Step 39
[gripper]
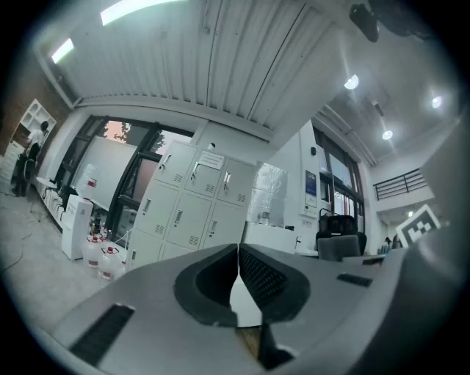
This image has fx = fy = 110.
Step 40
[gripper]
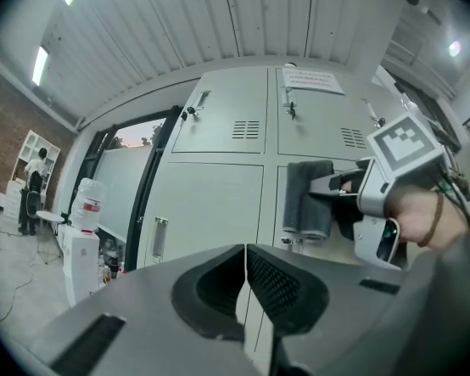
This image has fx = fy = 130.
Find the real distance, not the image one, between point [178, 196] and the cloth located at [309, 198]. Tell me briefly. The distance from point [178, 196] to the cloth located at [309, 198] is 278 millimeters.
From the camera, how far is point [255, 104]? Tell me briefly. The estimated depth of point [255, 104] from the camera is 333 millimeters.
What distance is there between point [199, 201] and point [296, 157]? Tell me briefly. Measured in 3D, the distance from point [199, 201] to point [296, 157] is 237 millimeters.
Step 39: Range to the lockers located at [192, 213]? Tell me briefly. The lockers located at [192, 213] is at a depth of 854 millimeters.
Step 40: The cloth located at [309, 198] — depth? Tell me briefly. The range from the camera to the cloth located at [309, 198] is 198 millimeters.
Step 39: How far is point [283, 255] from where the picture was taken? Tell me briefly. Point [283, 255] has a depth from the camera of 78 millimeters.
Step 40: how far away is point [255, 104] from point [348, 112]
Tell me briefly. Point [255, 104] lies at a distance from point [348, 112] of about 289 millimeters.
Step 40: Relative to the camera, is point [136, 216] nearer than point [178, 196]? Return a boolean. false
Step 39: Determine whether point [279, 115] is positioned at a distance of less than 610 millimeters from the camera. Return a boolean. false
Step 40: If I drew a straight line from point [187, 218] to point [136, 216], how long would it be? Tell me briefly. The distance from point [187, 218] to point [136, 216] is 1231 millimeters.
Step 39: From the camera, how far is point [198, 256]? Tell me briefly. The range from the camera to point [198, 256] is 77 millimeters.
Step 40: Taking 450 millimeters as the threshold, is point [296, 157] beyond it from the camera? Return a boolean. false
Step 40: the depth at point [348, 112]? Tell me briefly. From where the picture was taken, point [348, 112] is about 265 millimeters away.
